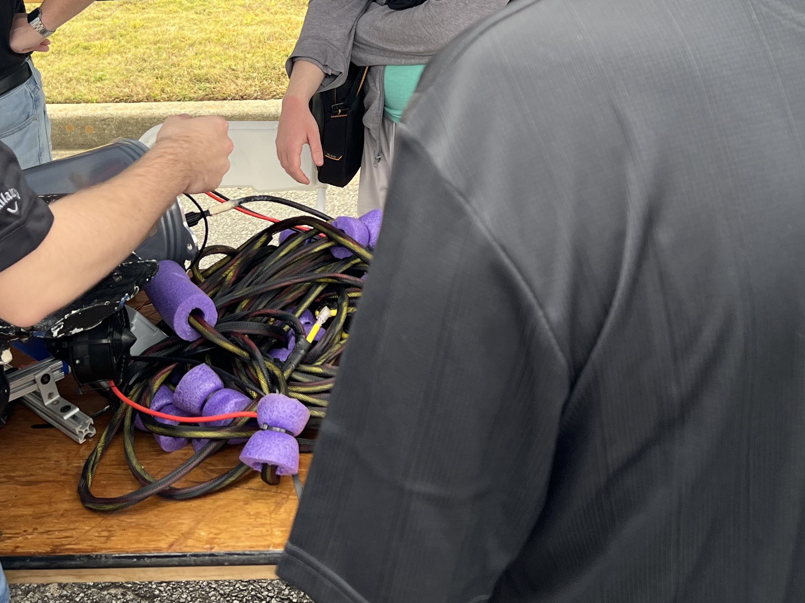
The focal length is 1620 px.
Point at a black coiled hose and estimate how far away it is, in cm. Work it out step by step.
Location: (242, 350)
Endpoints: (102, 510), (345, 236)
Apparent size = sqrt((345 - 102)**2 + (510 - 236)**2) = 366 px
Actual size ~ 44.1 cm
Distance = focal length * actual size / apparent size = 1620 * 44.1 / 366 = 195.2 cm
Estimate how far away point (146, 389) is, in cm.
185.0
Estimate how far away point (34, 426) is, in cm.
188.9
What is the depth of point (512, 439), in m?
0.990
